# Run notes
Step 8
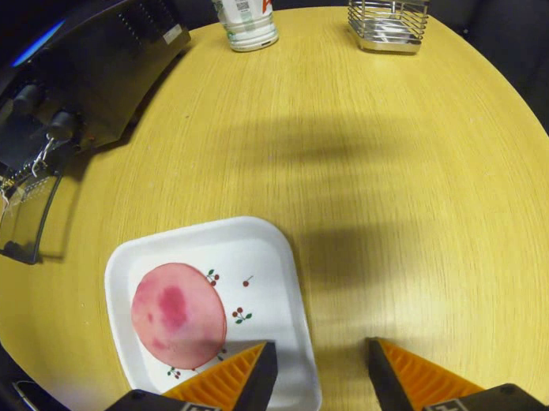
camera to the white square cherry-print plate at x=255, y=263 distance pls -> 6.3 inches, roughly.
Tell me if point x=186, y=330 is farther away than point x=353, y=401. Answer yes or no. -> Yes
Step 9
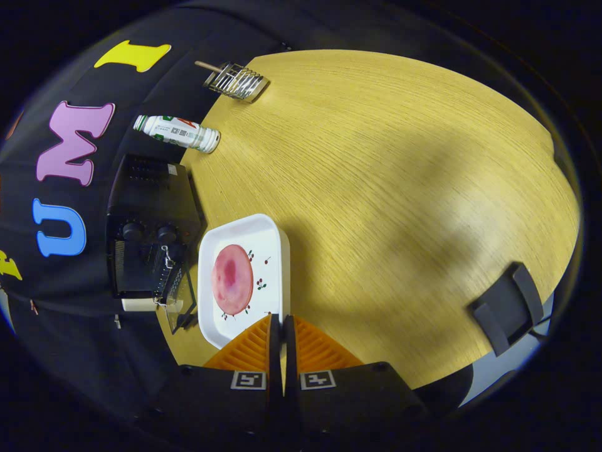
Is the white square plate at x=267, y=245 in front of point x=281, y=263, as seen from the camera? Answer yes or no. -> No
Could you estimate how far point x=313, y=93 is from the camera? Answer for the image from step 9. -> I'd estimate 8.7 inches.
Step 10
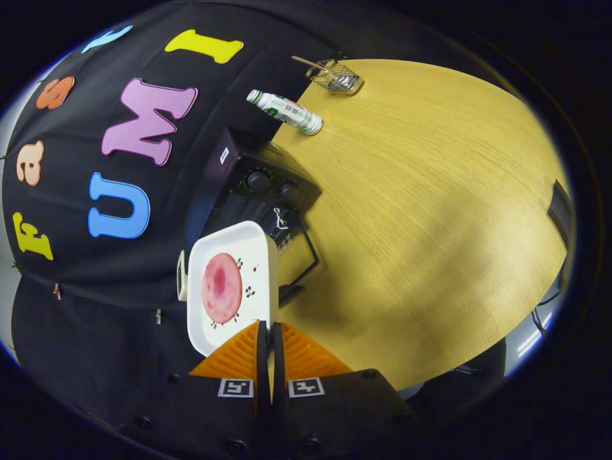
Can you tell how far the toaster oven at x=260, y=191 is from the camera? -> The depth is 13.5 inches.
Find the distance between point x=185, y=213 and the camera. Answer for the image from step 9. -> 12.7 inches.
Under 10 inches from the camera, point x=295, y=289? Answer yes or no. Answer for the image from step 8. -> Yes
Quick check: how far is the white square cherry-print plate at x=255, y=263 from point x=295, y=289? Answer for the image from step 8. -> Somewhere around 1.3 inches.
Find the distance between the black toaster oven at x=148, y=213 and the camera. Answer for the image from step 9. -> The black toaster oven at x=148, y=213 sits about 10.4 inches away.
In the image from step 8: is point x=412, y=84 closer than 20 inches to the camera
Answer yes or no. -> Yes
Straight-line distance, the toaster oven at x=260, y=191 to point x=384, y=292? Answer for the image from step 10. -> It comes to 10.5 inches.
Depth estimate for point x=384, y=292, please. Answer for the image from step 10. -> 10.7 inches from the camera.
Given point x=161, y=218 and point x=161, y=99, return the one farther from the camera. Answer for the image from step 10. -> Point x=161, y=218 is deeper.
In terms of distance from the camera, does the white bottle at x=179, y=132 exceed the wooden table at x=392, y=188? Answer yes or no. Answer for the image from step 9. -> Yes
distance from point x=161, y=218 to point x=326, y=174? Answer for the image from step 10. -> 28.4 inches
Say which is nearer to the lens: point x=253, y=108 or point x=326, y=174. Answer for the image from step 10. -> Point x=326, y=174 sits closer.
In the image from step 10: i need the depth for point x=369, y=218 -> Around 12.7 inches.
